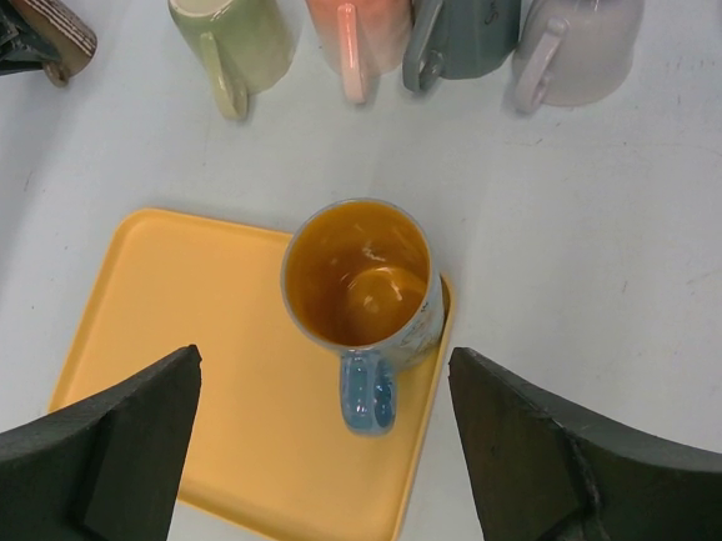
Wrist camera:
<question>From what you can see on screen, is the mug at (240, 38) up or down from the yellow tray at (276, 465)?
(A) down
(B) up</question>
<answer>B</answer>
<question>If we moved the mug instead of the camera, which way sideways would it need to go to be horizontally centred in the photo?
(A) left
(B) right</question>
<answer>B</answer>
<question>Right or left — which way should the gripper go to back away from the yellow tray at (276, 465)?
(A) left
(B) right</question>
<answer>B</answer>
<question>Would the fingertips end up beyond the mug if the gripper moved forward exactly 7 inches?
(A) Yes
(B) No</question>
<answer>B</answer>
